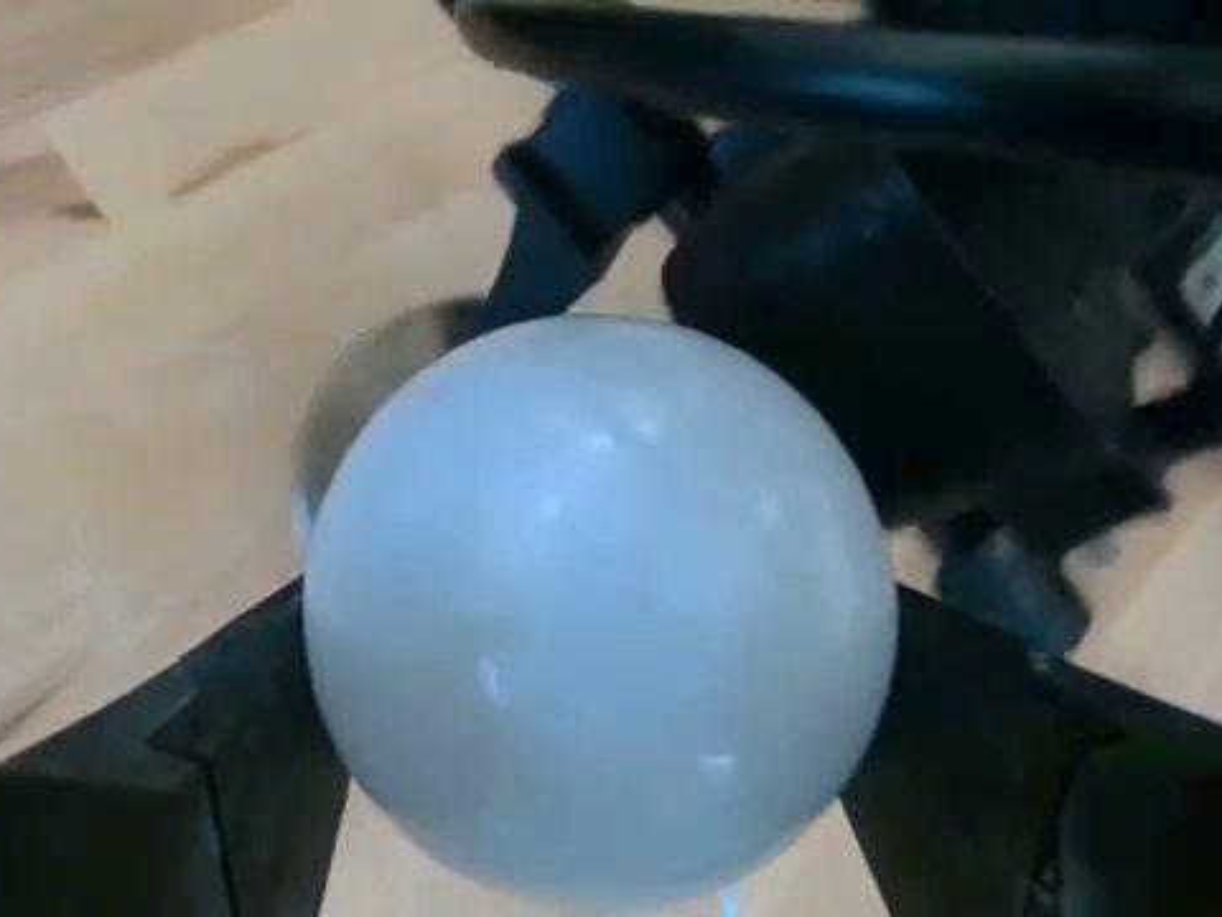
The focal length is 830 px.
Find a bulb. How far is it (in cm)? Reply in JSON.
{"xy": [604, 589], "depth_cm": 7.3}
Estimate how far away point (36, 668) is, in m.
0.232
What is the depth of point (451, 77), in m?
0.309
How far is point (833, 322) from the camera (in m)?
0.093
